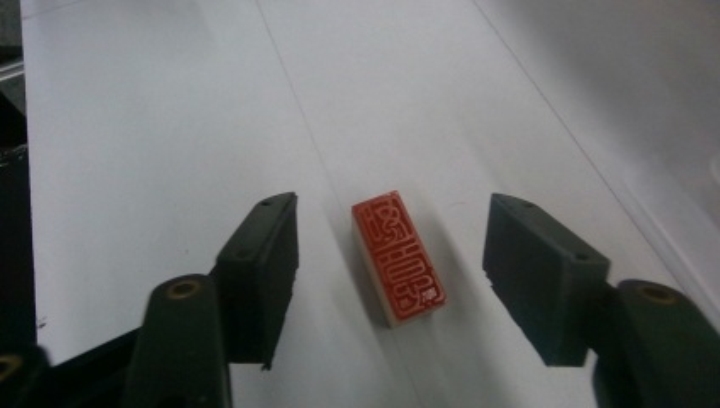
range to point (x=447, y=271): 12.4 centimetres.
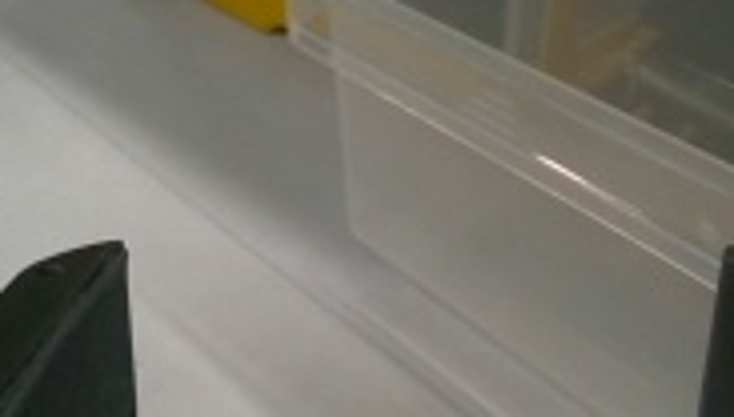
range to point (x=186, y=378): 23.5 centimetres.
